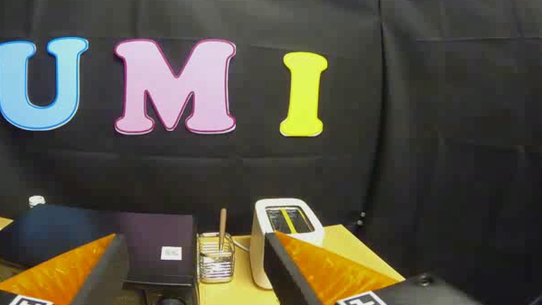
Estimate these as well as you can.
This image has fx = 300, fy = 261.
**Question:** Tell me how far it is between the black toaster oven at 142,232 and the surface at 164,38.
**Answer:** roughly 67.7 centimetres

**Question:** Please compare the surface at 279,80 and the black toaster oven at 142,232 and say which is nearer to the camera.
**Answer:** the black toaster oven at 142,232

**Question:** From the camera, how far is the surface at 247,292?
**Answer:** roughly 56.3 centimetres

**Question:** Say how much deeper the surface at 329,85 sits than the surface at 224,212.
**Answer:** roughly 35.3 centimetres

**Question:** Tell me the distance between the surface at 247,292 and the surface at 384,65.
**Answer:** roughly 108.6 centimetres

